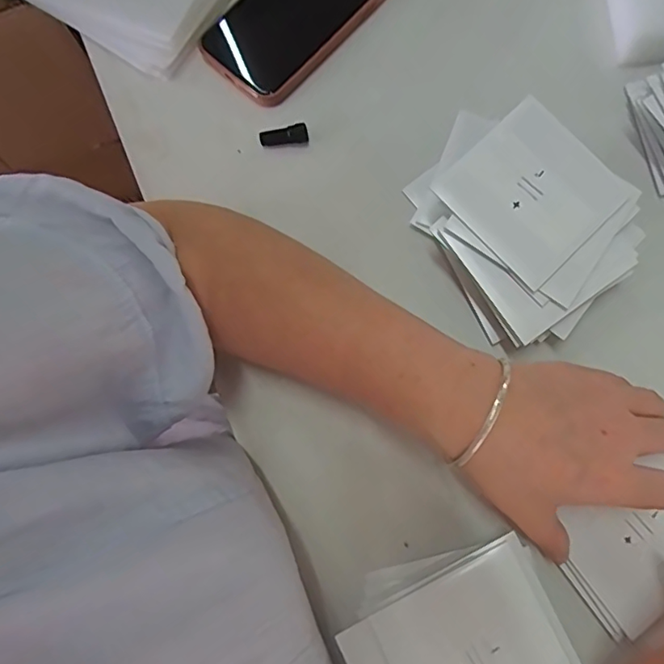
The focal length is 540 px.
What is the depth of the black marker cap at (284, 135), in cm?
38.7
